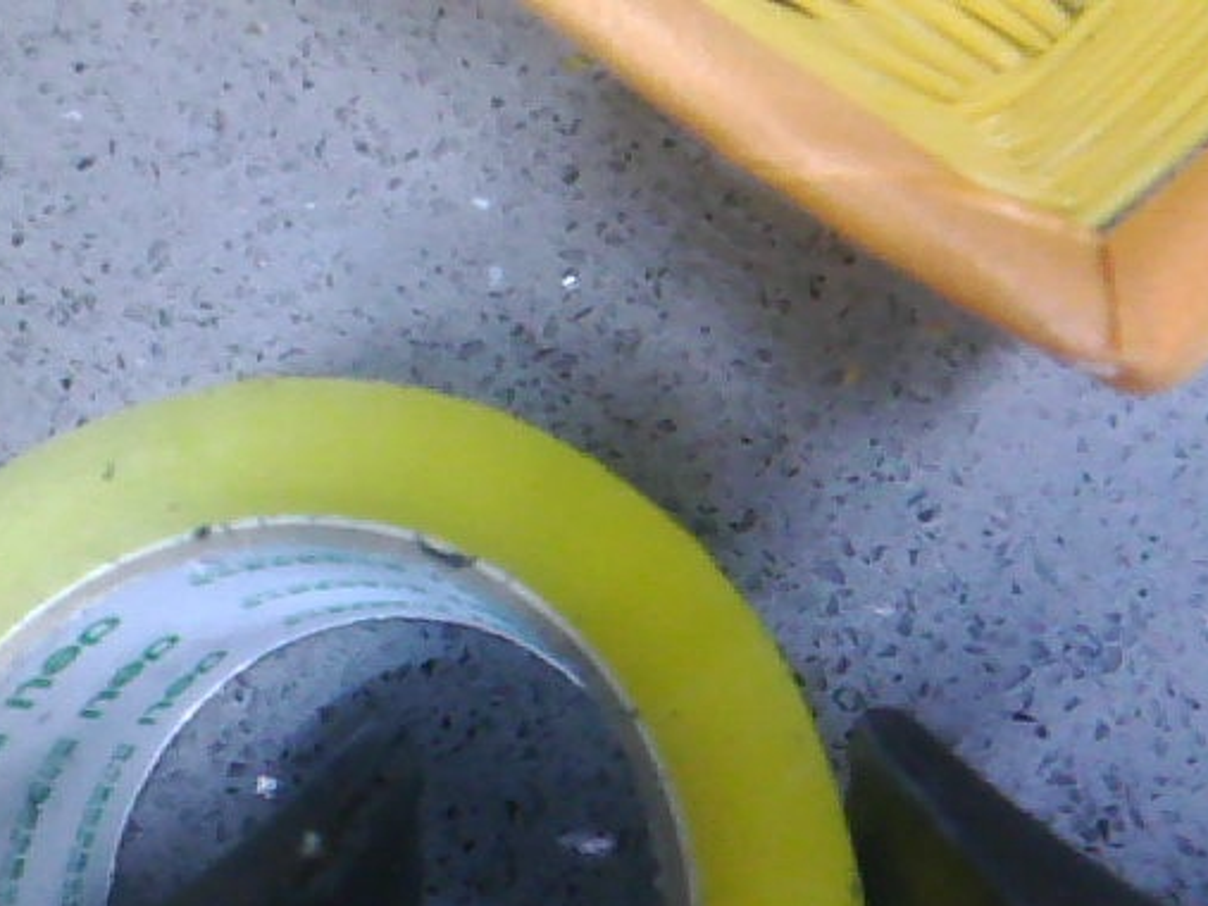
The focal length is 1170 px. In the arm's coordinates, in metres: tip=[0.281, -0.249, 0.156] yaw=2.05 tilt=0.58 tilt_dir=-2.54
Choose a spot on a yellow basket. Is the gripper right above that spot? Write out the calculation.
Yellow basket: pixel (1104, 172)
Spot straight below the gripper: (630, 840)
Gap right in the picture: about 0.047 m
Gap up in the picture: about 0.066 m
Picture right, in the arm's axes = (cos(yaw), sin(yaw)) = (cos(2.05), sin(2.05)) = (-0.461, 0.887)
Picture up, in the arm's axes = (-sin(yaw), cos(yaw)) = (-0.887, -0.461)
Move = gap right * picture right + gap up * picture up = 0.047 * (-0.461, 0.887) + 0.066 * (-0.887, -0.461) = (-0.080, 0.011) m
Target = tip + move = (0.281, -0.249) + (-0.080, 0.011) = (0.201, -0.238) m
Distance to move = sqrt((-0.080)^2 + 0.011^2) = 0.081 m
Lined up (within 0.02 m)? 0.081 >= 0.02, so no
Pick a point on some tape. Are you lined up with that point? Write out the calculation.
Tape: pixel (44, 630)
Spot straight below the gripper: (630, 840)
Gap right in the picture: about -0.055 m
Gap up in the picture: about 0.021 m
Picture right, in the arm's axes = (cos(yaw), sin(yaw)) = (cos(2.05), sin(2.05)) = (-0.461, 0.887)
Picture up, in the arm's axes = (-sin(yaw), cos(yaw)) = (-0.887, -0.461)
Move = gap right * picture right + gap up * picture up = -0.055 * (-0.461, 0.887) + 0.021 * (-0.887, -0.461) = (0.007, -0.058) m
Target = tip + move = (0.281, -0.249) + (0.007, -0.058) = (0.288, -0.307) m
Distance to move = sqrt(0.007^2 + (-0.058)^2) = 0.058 m
Lined up (within 0.02 m)? 0.058 >= 0.02, so no
